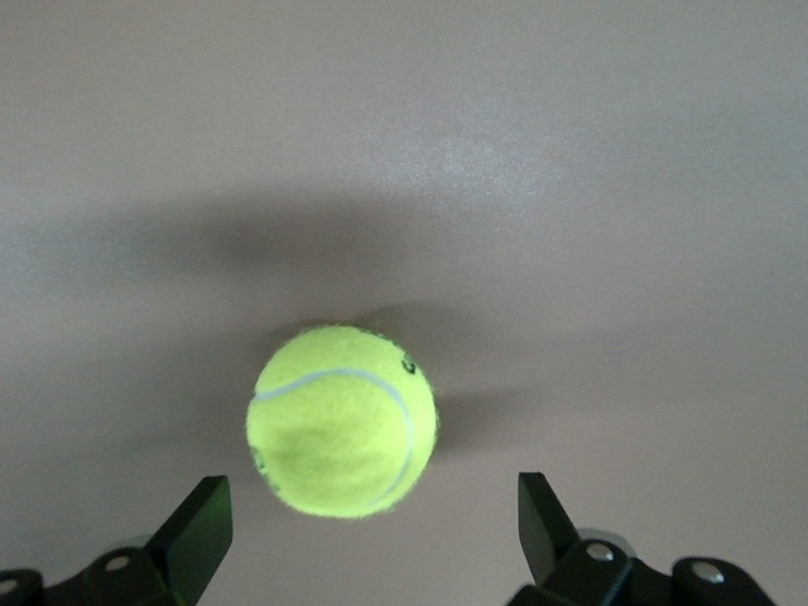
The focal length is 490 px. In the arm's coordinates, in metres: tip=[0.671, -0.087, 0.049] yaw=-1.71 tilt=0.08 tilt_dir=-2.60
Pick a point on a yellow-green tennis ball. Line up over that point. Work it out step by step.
Yellow-green tennis ball: pixel (345, 419)
Going straight down, the gripper lands at: (375, 482)
Gap right in the picture ≈ -0.009 m
Gap up in the picture ≈ 0.026 m
Picture right, in the arm's axes = (cos(yaw), sin(yaw)) = (cos(-1.71), sin(-1.71)) = (-0.139, -0.990)
Picture up, in the arm's axes = (-sin(yaw), cos(yaw)) = (0.990, -0.139)
Move = gap right · picture right + gap up · picture up = -0.009 · (-0.139, -0.990) + 0.026 · (0.990, -0.139) = (0.027, 0.005) m
New position = tip + move = (0.671, -0.087) + (0.027, 0.005) = (0.698, -0.082) m
Distance to move = √(0.027² + 0.005²) = 0.027 m
Lined up to begin with (within 0.02 m)? 0.027 ≥ 0.02, so no
